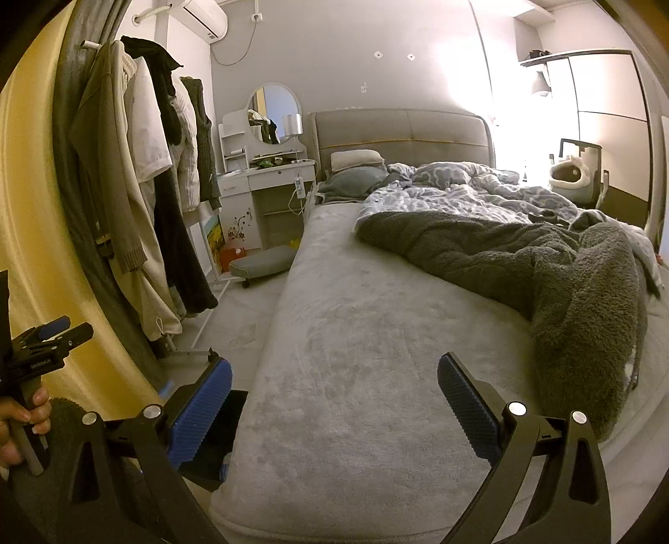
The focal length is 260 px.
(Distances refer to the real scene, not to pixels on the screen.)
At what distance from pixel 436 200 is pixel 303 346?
3.227 ft

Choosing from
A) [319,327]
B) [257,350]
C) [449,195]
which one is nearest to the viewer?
[319,327]

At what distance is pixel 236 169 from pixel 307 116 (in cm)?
69.6

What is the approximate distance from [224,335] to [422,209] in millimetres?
1034

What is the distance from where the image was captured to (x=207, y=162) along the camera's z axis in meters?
1.021

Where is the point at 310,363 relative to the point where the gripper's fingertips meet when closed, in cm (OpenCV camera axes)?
(-3.3, 7.6, 21.1)

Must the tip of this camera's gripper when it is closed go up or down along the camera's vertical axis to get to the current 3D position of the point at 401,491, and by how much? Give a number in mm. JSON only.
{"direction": "down", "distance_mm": 153}

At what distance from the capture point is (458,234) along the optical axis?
0.513 metres

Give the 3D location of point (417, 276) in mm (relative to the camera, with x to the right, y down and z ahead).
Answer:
(176, -10, 518)

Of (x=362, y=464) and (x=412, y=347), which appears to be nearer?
(x=362, y=464)

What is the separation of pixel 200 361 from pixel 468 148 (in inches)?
90.32

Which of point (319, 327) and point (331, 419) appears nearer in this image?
point (331, 419)

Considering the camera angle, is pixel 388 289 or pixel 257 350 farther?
pixel 257 350

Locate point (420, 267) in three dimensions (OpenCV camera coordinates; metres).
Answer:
(0.192, -0.031, 0.544)

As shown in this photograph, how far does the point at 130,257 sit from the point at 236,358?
2.029 ft

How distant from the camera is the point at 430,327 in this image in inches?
14.63

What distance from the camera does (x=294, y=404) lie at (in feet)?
0.917

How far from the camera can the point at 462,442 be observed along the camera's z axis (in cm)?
19.9

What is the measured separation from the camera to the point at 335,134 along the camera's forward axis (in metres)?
1.667

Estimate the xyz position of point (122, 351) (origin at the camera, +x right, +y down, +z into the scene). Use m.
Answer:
(-0.668, 0.221, 0.583)

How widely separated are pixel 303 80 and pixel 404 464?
89.46 inches

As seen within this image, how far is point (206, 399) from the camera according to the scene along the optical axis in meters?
0.082

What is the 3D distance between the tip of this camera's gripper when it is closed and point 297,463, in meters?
0.169

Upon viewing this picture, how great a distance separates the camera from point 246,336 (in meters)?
1.094

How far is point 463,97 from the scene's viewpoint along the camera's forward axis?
5.281 ft

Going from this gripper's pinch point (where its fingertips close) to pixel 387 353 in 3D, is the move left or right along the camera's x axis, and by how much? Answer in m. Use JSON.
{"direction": "right", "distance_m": 0.073}

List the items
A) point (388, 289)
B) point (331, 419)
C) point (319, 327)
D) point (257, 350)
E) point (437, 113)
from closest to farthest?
1. point (331, 419)
2. point (319, 327)
3. point (388, 289)
4. point (257, 350)
5. point (437, 113)
